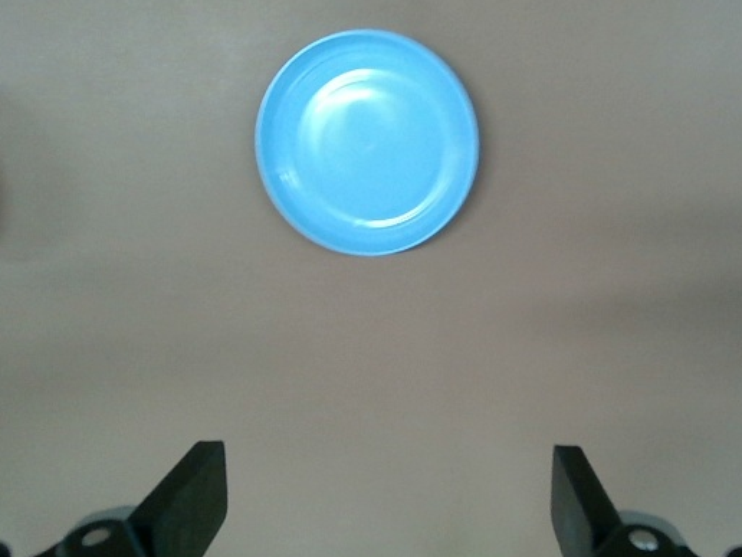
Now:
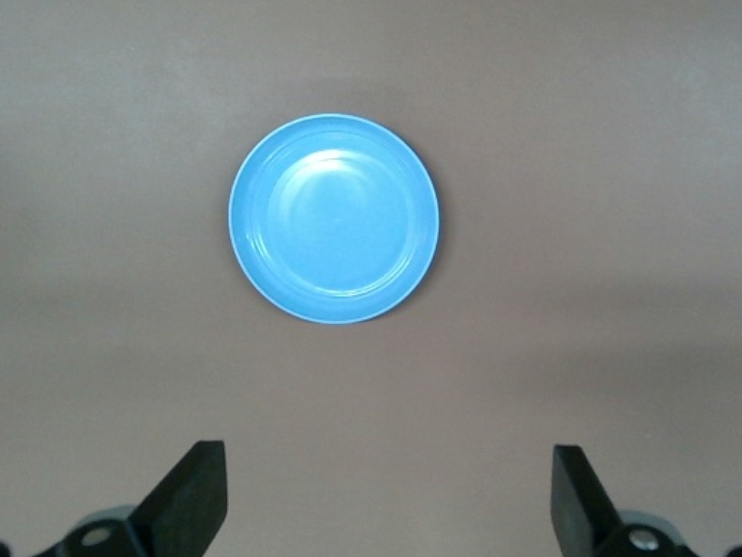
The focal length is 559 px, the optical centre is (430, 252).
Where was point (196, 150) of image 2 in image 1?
[217, 87]
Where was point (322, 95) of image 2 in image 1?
[340, 13]
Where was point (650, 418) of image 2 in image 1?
[720, 331]
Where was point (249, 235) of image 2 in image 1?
[279, 170]
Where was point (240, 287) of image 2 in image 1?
[278, 226]
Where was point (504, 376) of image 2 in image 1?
[558, 297]
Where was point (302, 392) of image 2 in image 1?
[351, 327]
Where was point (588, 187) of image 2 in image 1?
[639, 85]
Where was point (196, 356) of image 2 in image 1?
[243, 299]
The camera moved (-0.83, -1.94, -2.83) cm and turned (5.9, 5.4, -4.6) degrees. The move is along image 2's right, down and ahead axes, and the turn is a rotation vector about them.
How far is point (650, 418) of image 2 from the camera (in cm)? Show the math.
Same point in image 1: (720, 331)
Lens distortion: small
Corrected for the turn = (720, 331) rotated by (-5.9, -5.4, 4.6) degrees = (652, 407)
Disparity in y = 407 - 418 = -11 px
Pixels from centre = 407 - 252 = 155 px
Depth = (focal length * move down - pixels from centre * move ahead) / disparity = (559 * (-1.94) - 155 * (-2.83)) / (-11) = (-1084.46 - (-438.65)) / (-11) = -645.81 / (-11) = 58.7 cm
